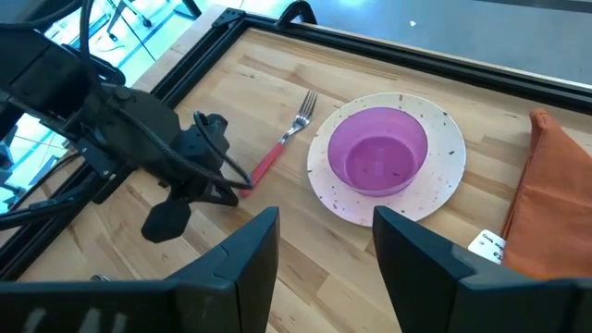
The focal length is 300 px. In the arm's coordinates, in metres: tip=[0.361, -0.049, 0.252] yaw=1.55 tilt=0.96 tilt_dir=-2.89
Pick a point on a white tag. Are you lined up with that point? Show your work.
White tag: at (486, 245)
Where the gripper would land, going straight down: (397, 306)
Offset right in the picture: about 0.100 m
Offset up in the picture: about 0.053 m
Picture right, in the arm's axes = (cos(yaw), sin(yaw)) = (cos(1.55), sin(1.55)) = (0.021, 1.000)
Picture up, in the arm's axes = (-sin(yaw), cos(yaw)) = (-1.000, 0.021)
Move = offset right * picture right + offset up * picture up = 0.100 * (0.021, 1.000) + 0.053 * (-1.000, 0.021) = (-0.051, 0.101) m
Goal = tip + move = (0.361, -0.049) + (-0.051, 0.101) = (0.310, 0.052) m
Length of the move = sqrt((-0.051)^2 + 0.101^2) = 0.113 m
Lined up (within 0.02 m)? 0.113 >= 0.02, so no
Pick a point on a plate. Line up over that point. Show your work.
Plate: at (435, 185)
Where the gripper would land, going straight down: (397, 306)
Offset right in the picture: about 0.066 m
Offset up in the picture: about 0.133 m
Picture right, in the arm's axes = (cos(yaw), sin(yaw)) = (cos(1.55), sin(1.55)) = (0.021, 1.000)
Picture up, in the arm's axes = (-sin(yaw), cos(yaw)) = (-1.000, 0.021)
Move = offset right * picture right + offset up * picture up = 0.066 * (0.021, 1.000) + 0.133 * (-1.000, 0.021) = (-0.132, 0.069) m
Goal = tip + move = (0.361, -0.049) + (-0.132, 0.069) = (0.229, 0.020) m
Length of the move = sqrt((-0.132)^2 + 0.069^2) = 0.149 m
Already lined up (within 0.02 m)? 0.149 >= 0.02, so no
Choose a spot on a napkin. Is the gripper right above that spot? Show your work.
Napkin: at (555, 193)
Where the gripper would land, going straight down: (397, 306)
Offset right in the picture: about 0.178 m
Offset up in the picture: about 0.100 m
Picture right, in the arm's axes = (cos(yaw), sin(yaw)) = (cos(1.55), sin(1.55)) = (0.021, 1.000)
Picture up, in the arm's axes = (-sin(yaw), cos(yaw)) = (-1.000, 0.021)
Move = offset right * picture right + offset up * picture up = 0.178 * (0.021, 1.000) + 0.100 * (-1.000, 0.021) = (-0.096, 0.180) m
Goal = tip + move = (0.361, -0.049) + (-0.096, 0.180) = (0.265, 0.131) m
Length of the move = sqrt((-0.096)^2 + 0.180^2) = 0.204 m
Lined up (within 0.02 m)? 0.204 >= 0.02, so no
